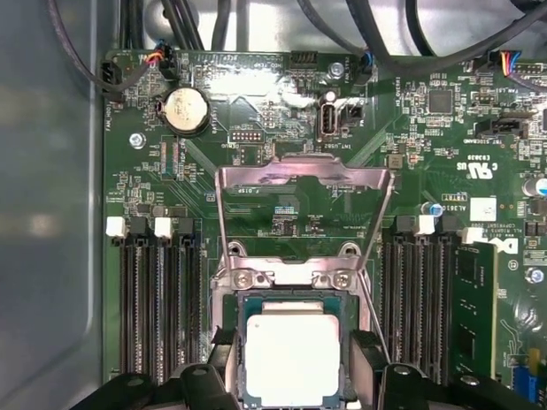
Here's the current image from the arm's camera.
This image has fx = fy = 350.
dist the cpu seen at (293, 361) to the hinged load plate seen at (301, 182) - 84 millimeters.
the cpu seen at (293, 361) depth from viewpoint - 160 millimeters.
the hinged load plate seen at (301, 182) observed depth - 170 millimeters.
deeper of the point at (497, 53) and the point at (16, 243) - The point at (497, 53).
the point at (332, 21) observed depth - 183 millimeters.
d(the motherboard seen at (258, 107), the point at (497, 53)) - 111 millimeters.
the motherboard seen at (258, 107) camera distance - 169 millimeters.
